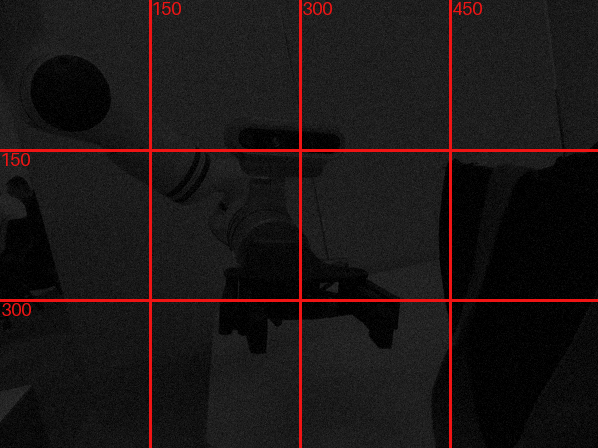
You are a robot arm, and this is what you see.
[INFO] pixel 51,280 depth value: 4351mm.
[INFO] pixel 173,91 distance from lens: 823mm.
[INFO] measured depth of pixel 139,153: 524mm.
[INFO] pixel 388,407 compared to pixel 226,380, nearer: Pixel 388,407.
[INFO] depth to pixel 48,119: 460mm.
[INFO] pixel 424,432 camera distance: 425mm.
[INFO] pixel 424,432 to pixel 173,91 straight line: 599mm.
